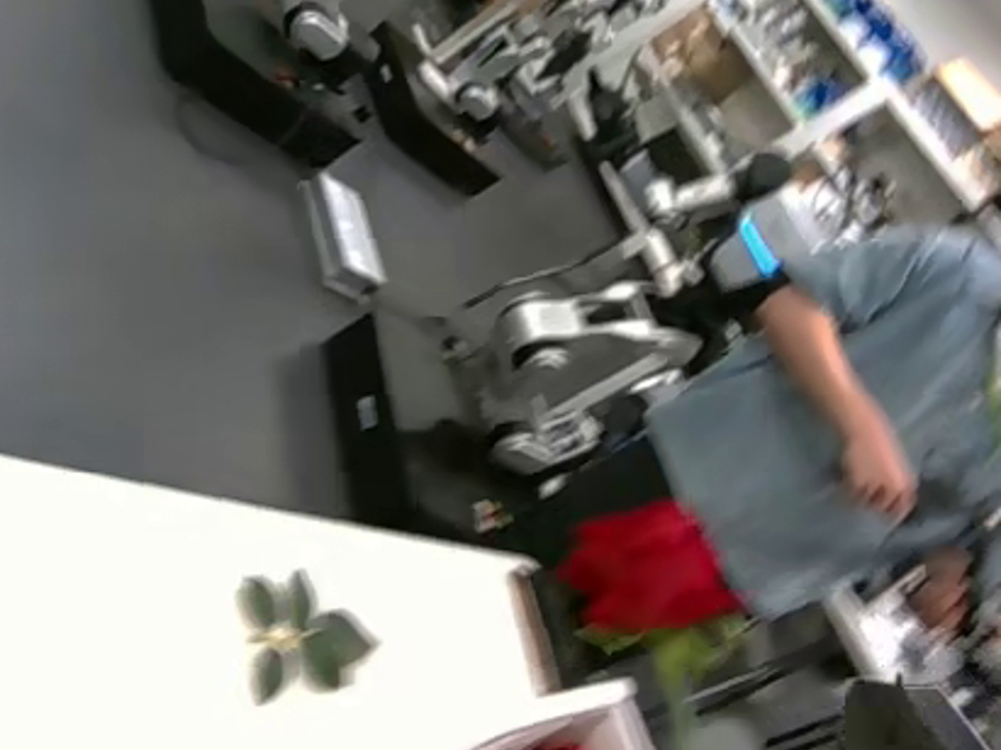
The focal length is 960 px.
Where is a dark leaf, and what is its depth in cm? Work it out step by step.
Position in the image: (259, 605)
Endpoints: (256, 578), (256, 627)
Apparent span = 627 - 578 = 49 px
Physical span: about 3.4 cm
Distance from the camera = focal length * physical span / apparent span = 960 * 3.4 / 49 = 66.6 cm
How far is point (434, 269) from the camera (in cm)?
349.8
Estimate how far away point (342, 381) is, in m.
2.442
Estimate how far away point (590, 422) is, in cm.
205.2
